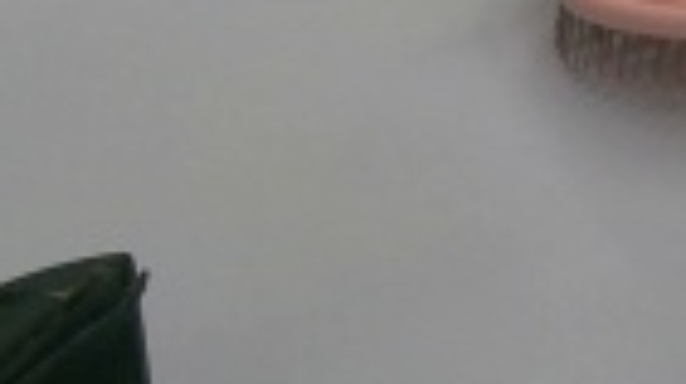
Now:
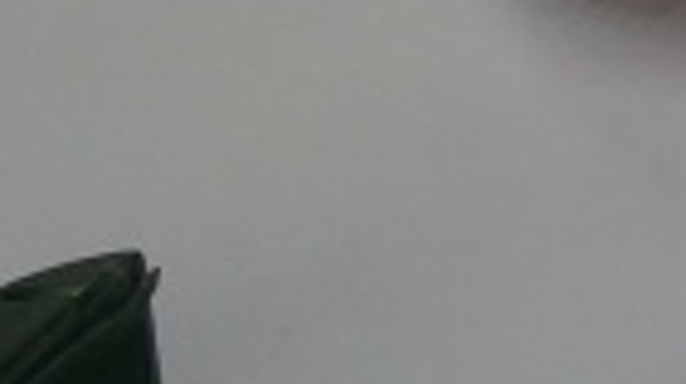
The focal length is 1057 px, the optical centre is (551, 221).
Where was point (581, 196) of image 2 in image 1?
[600, 312]
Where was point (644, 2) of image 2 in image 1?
[663, 112]
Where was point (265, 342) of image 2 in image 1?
out of view
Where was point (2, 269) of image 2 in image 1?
out of view
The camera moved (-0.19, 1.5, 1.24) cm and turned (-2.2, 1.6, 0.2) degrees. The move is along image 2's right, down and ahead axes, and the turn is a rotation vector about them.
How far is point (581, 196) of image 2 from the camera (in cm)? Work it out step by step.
In image 1: (600, 312)
Lens distortion: small
With the camera's turn undone = (600, 312) rotated by (2.2, -1.6, -0.2) degrees = (571, 271)
Disparity in y = 271 - 196 = 75 px
Pixels from centre = 271 - 221 = 50 px
Depth = (focal length × move down - pixels from centre × move ahead) / disparity = (1057 × 1.5 - 50 × 1.24) / 75 = (1585.5 - 62) / 75 = 1523.5 / 75 = 20.3 cm
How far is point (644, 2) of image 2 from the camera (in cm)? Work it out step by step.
In image 1: (663, 112)
Lens distortion: small
With the camera's turn undone = (663, 112) rotated by (2.2, -1.6, -0.2) degrees = (633, 71)
Disparity in y = 71 - 2 = 69 px
Pixels from centre = 71 - 221 = -150 px
Depth = (focal length × move down - pixels from centre × move ahead) / disparity = (1057 × 1.5 - (-150) × 1.24) / 69 = (1585.5 - (-186)) / 69 = 1771.5 / 69 = 25.7 cm
